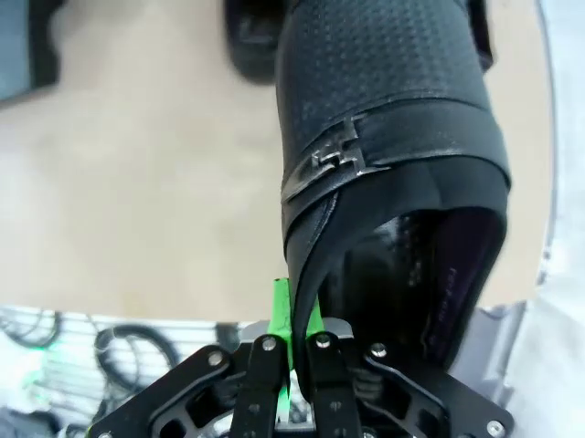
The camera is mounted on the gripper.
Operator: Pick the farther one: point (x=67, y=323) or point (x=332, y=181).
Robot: Point (x=67, y=323).
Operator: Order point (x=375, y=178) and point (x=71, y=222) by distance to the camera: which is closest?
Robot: Point (x=375, y=178).
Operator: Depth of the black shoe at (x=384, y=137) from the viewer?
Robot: 0.096 m.
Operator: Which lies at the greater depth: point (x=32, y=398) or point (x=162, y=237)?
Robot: Point (x=32, y=398).
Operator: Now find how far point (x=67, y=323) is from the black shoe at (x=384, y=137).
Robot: 0.703 m.
